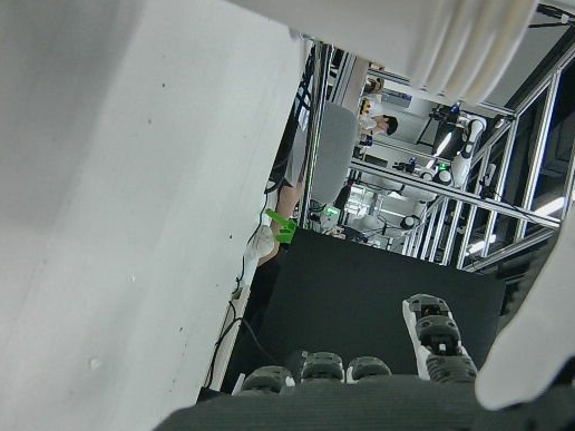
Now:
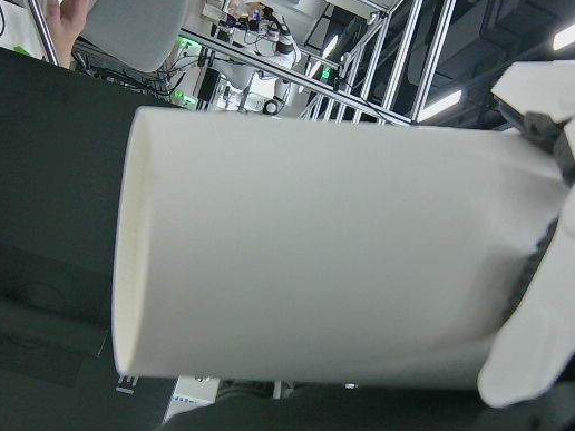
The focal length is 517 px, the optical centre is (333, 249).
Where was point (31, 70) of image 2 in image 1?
[330, 246]
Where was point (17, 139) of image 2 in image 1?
[324, 300]
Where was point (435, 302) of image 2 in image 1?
out of view
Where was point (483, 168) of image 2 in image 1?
out of view
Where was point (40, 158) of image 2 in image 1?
[342, 314]
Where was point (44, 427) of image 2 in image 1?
out of view
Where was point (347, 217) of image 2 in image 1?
out of view
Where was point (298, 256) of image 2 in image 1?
out of view
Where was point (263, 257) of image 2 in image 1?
out of view
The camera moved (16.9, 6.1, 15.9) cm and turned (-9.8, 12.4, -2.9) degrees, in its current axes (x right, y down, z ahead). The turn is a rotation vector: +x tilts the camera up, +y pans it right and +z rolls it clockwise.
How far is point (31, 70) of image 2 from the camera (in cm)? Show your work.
Match in image 1: (330, 246)
Lens distortion: small
Without the rotation = (330, 246) rotated by (9.8, -12.4, 2.9) degrees = (217, 152)
Disparity in x = 217 - 31 = 186 px
Pixels from centre = 217 - 333 = -116 px
Depth = (focal length * move right - pixels from centre * move ahead) / disparity = (517 * 16.9 - (-116) * 15.9) / 186 = (8737.3 - (-1844.4)) / 186 = 10581.7 / 186 = 56.9 cm
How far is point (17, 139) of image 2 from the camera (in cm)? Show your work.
Match in image 1: (324, 300)
Lens distortion: small
Without the rotation = (324, 300) rotated by (9.8, -12.4, 2.9) degrees = (209, 208)
Disparity in x = 209 - 17 = 192 px
Pixels from centre = 209 - 333 = -124 px
Depth = (focal length * move right - pixels from centre * move ahead) / disparity = (517 * 16.9 - (-124) * 15.9) / 192 = (8737.3 - (-1971.6)) / 192 = 10708.9 / 192 = 55.8 cm
